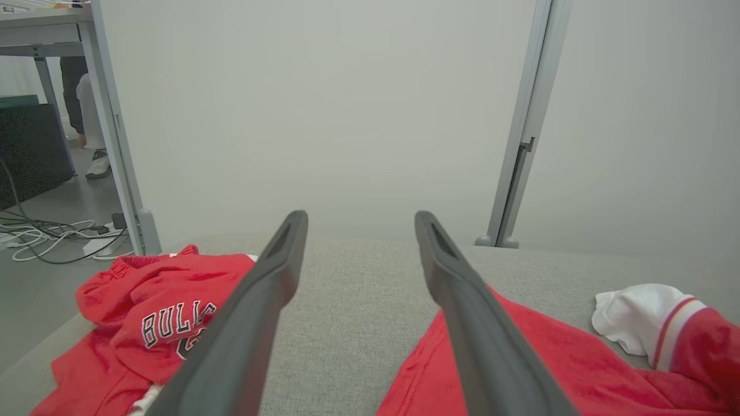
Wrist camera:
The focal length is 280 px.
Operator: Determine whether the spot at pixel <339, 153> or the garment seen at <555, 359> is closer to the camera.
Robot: the garment seen at <555, 359>
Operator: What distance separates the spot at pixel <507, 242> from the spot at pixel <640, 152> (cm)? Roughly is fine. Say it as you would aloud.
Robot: thirty-six centimetres
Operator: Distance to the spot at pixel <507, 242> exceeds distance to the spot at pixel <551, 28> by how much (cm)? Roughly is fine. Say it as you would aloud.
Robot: eighteen centimetres
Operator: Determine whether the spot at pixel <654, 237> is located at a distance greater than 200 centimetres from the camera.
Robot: no
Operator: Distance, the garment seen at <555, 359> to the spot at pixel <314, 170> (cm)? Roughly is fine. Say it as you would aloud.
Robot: sixty centimetres
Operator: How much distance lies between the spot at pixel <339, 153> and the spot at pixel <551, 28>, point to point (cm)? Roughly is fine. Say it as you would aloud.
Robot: fifty-two centimetres
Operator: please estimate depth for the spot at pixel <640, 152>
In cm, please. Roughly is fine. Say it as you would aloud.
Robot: sixty-four centimetres
